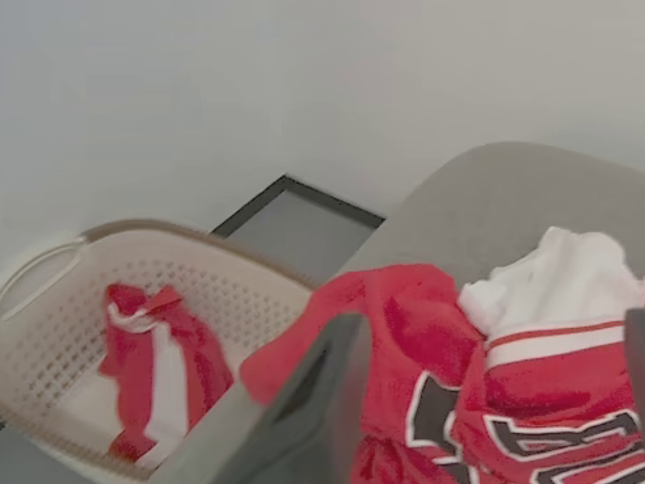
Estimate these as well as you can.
Input: Can you measure point [603, 75] to the pale basket at [49, 332]? No need to be exact.
Output: 59 cm
Input: If I'm looking through this camera, how far away is the pale basket at [49, 332]? No need to be exact.
Output: 69 cm
Input: the depth at point [418, 249]? No need to be exact.
Output: 42 cm
Input: Which is more close to camera, point [26, 176] or point [235, 68]?
Output: point [26, 176]
Input: point [0, 438] further than 46 cm from cam
Reply YES or NO.
Output: YES
Input: Does the gap between the lens and point [412, 85] exceed 96 cm? Reply YES or NO.
Output: NO
Input: What's the distance from my viewpoint to point [603, 75]? No need to be exact.
Output: 58 cm
Input: Camera-to-point [64, 316] range? No need to be exact.
Output: 70 cm
